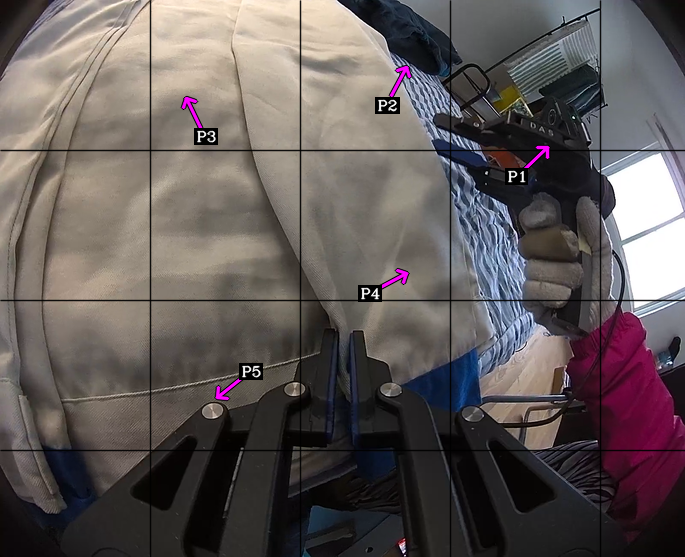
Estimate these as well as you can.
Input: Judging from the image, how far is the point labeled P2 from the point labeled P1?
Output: Approximately 34.5 cm.
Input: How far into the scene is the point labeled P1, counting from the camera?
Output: Approximately 14.4 cm.
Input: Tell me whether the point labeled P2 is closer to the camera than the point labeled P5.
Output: No.
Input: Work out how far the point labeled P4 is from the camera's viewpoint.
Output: Looks like 16.3 cm.
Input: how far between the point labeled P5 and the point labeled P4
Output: Around 12.8 cm.
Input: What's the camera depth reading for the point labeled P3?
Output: 11.0 cm, roughly.
